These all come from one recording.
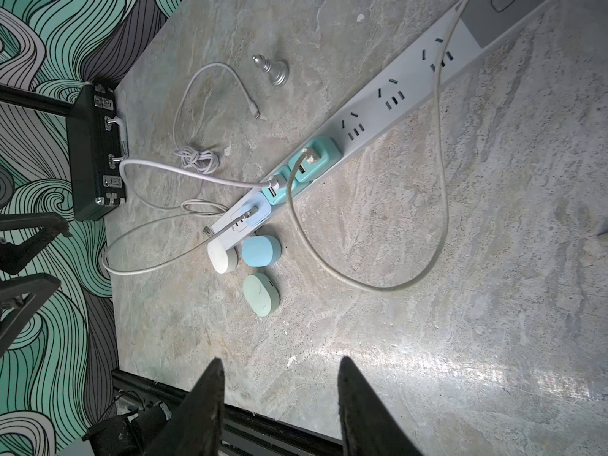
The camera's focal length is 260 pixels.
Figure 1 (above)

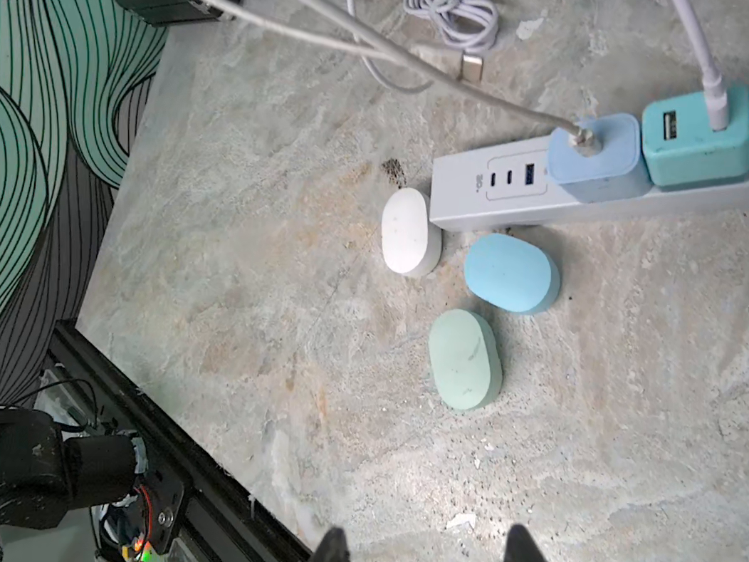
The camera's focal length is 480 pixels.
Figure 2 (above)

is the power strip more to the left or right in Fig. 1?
right

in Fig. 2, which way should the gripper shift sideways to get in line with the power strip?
right

